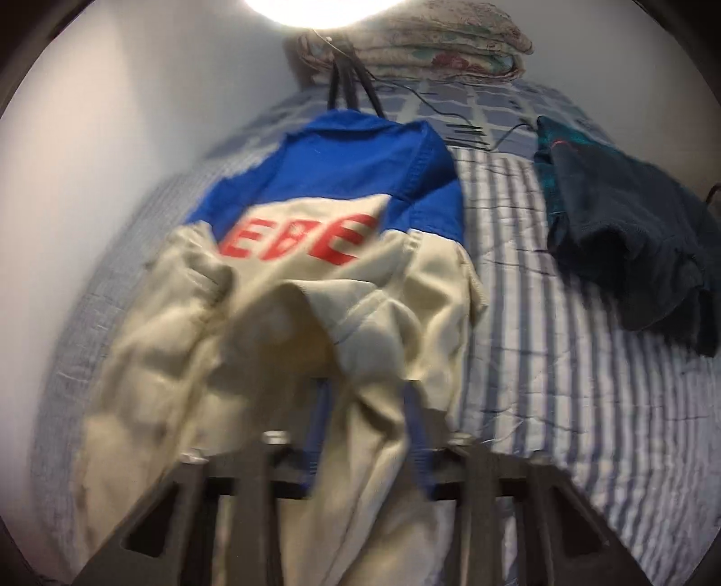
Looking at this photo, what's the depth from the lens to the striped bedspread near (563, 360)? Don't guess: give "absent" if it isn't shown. 17.7 cm.
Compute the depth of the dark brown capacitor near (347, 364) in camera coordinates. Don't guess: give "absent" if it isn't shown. absent
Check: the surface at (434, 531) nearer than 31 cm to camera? Yep.
